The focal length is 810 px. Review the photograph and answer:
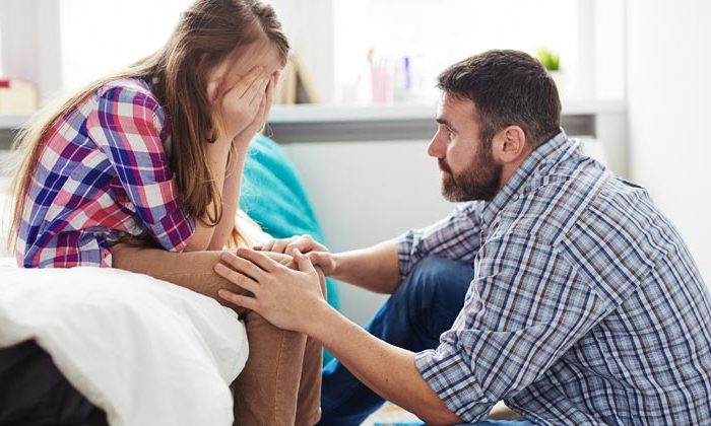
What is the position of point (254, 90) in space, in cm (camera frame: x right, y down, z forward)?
(-18, -21, 142)

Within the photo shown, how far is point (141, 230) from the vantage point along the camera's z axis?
1.39 m

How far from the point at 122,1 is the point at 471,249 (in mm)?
1580

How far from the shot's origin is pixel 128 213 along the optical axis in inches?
53.3

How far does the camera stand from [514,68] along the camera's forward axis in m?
1.35

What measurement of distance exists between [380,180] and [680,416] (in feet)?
4.14

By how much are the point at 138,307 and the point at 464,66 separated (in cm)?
74

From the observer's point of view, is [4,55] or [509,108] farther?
[4,55]

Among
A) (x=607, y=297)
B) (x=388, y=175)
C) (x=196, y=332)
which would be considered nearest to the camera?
(x=196, y=332)

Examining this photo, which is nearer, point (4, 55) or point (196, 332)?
point (196, 332)

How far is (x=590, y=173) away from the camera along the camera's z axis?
1295 millimetres

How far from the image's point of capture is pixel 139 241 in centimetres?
138

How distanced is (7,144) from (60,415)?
1.82 meters

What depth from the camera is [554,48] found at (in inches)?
107

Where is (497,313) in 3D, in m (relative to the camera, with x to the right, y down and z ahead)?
(0.21, 0.15, 1.19)

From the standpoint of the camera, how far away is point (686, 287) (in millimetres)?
1219

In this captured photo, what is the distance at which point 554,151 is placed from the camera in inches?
52.6

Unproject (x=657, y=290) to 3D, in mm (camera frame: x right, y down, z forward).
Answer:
(445, 115, 1193)

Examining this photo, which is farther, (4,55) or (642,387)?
(4,55)

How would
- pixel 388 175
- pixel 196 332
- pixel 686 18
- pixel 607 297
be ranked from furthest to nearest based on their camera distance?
1. pixel 388 175
2. pixel 686 18
3. pixel 607 297
4. pixel 196 332

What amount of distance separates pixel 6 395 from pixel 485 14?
2209mm

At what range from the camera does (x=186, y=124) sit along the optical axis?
4.35 feet

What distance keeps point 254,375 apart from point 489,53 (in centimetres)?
67
